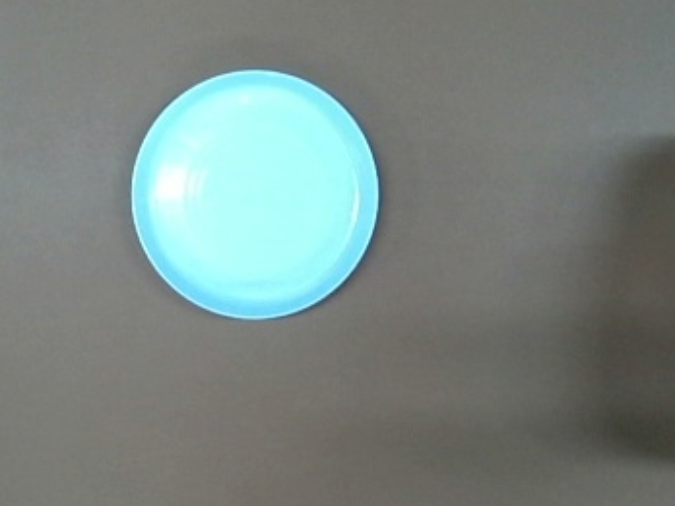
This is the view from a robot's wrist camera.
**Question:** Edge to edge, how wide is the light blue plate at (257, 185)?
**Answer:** 18.5 cm

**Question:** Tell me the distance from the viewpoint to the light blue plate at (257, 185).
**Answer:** 57.8 cm

